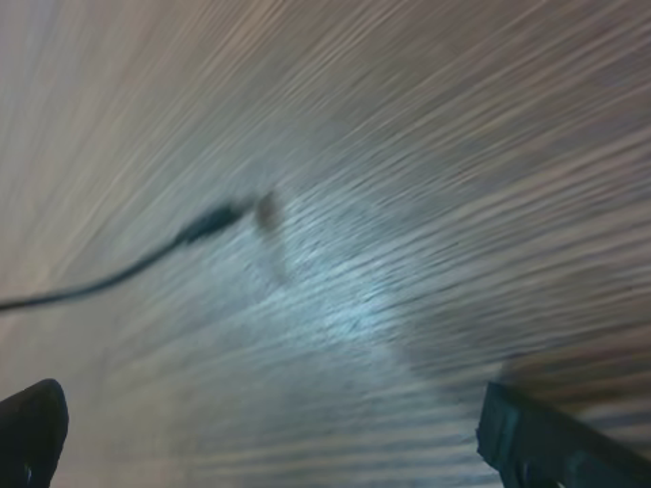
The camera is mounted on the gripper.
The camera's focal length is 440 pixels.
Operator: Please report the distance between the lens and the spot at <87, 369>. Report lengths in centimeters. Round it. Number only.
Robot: 25
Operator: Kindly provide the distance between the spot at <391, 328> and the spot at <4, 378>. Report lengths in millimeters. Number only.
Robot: 409
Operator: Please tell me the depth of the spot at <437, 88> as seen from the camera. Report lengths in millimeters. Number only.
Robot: 109
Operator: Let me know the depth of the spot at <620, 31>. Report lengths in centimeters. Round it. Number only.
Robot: 9
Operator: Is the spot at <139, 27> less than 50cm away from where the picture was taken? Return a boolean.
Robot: true
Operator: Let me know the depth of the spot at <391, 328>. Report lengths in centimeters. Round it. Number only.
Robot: 12
